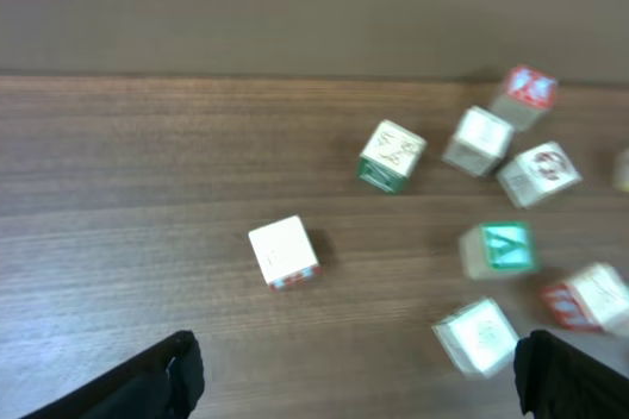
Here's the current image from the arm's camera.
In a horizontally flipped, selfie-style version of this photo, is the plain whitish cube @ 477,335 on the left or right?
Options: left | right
left
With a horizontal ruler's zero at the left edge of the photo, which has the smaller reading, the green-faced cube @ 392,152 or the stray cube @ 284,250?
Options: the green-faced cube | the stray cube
the stray cube
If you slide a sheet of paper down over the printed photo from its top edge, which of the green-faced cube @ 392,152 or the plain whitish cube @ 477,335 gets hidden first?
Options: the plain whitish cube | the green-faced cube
the green-faced cube
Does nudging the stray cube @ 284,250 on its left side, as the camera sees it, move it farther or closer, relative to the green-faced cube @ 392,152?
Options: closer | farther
closer
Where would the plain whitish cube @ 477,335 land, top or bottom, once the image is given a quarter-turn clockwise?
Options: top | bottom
bottom
